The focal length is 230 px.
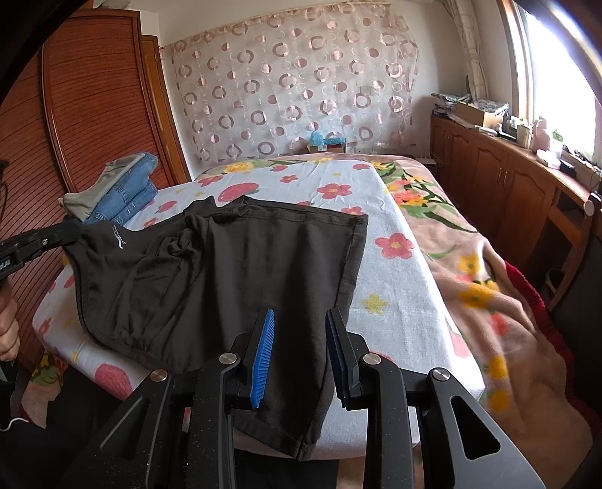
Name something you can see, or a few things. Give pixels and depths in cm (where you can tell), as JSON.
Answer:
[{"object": "wardrobe", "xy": [94, 113]}, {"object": "bed", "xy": [391, 301], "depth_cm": 17.4}, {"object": "dark pants", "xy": [233, 271], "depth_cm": 21.3}, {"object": "grey-green garment", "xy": [102, 184], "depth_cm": 39.9}]

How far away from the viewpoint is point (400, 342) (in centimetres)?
14.7

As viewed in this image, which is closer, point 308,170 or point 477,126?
point 308,170

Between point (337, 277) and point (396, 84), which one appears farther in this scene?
point (396, 84)

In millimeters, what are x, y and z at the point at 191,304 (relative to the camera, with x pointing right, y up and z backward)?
(-90, -38, -182)

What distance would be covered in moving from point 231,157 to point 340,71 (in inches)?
52.68

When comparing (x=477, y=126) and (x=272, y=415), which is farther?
(x=477, y=126)

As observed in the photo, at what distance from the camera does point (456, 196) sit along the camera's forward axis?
1500 mm

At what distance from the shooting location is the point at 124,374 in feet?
0.484

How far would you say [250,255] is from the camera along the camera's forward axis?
231 mm

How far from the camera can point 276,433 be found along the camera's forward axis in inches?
4.30

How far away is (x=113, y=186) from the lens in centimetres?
40.0

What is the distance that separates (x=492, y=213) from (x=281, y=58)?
6.582ft

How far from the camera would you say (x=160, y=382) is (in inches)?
2.46

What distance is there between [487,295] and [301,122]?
202.2 cm

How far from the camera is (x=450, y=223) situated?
2.159 feet

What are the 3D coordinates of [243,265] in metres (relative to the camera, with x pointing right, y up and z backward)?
(-0.052, -0.005, -0.221)

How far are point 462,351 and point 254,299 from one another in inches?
7.00
